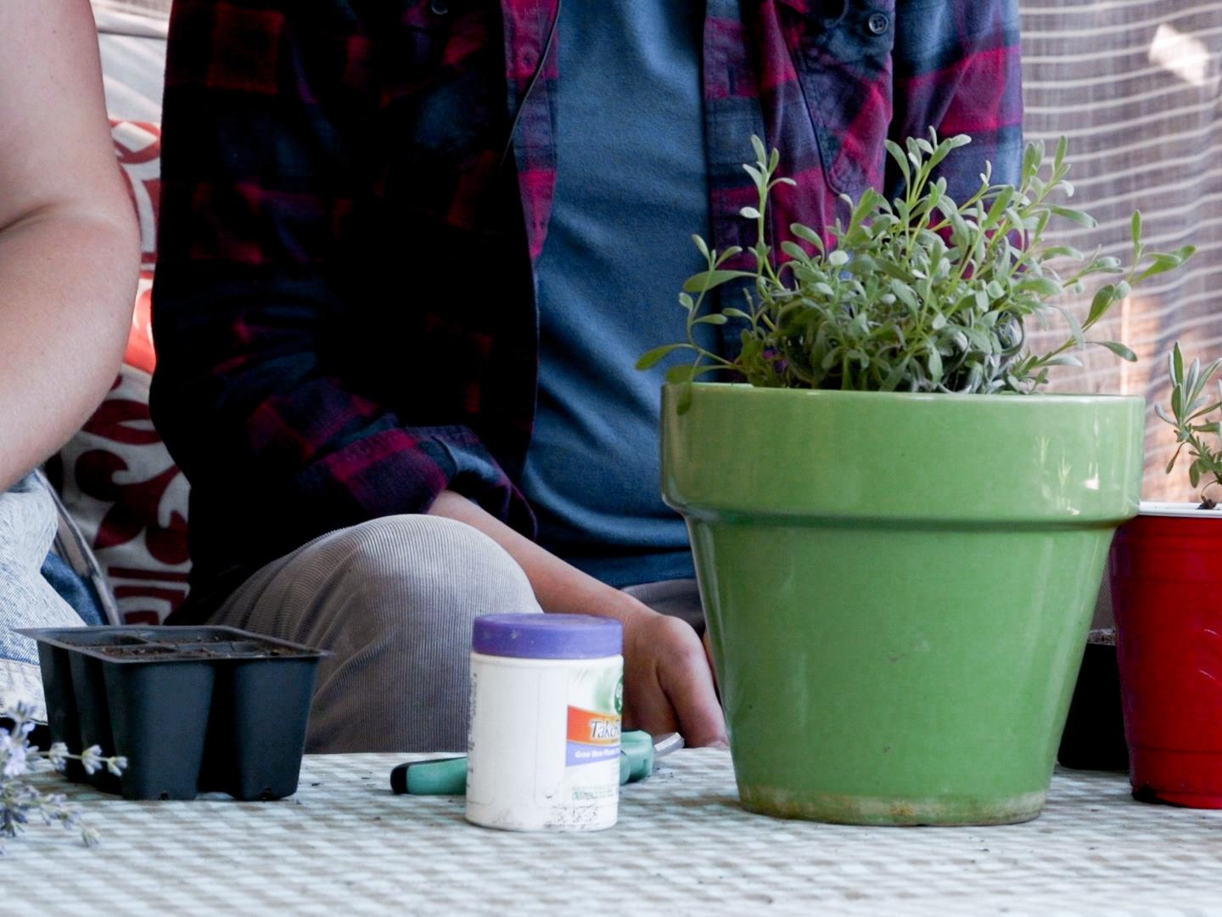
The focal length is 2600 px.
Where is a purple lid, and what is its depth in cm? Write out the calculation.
Location: (548, 637)
Edges: (476, 635), (621, 638)
Size in the image = sqrt((621 - 476)^2 + (638 - 635)^2) = 145 px
Actual size: about 5.4 cm
Depth = focal length * actual size / size in the image = 2600 * 5.4 / 145 = 96.8 cm
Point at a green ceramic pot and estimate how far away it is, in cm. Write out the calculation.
Location: (899, 587)
Edges: (877, 823), (916, 396)
Size in the image = sqrt((916 - 877)^2 + (823 - 396)^2) = 429 px
Actual size: about 16.3 cm
Depth = focal length * actual size / size in the image = 2600 * 16.3 / 429 = 98.8 cm
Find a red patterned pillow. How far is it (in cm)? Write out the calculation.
Location: (129, 444)
Edges: (129, 621), (134, 121)
Size in the image = sqrt((134 - 129)^2 + (621 - 121)^2) = 500 px
Actual size: about 38.1 cm
Depth = focal length * actual size / size in the image = 2600 * 38.1 / 500 = 198.1 cm
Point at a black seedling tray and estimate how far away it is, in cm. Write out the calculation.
Location: (180, 706)
Edges: (46, 686), (304, 728)
Size in the image = sqrt((304 - 46)^2 + (728 - 686)^2) = 261 px
Actual size: about 10.0 cm
Depth = focal length * actual size / size in the image = 2600 * 10.0 / 261 = 99.6 cm
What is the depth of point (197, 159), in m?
1.556
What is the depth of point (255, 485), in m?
1.534
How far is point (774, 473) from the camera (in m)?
0.975
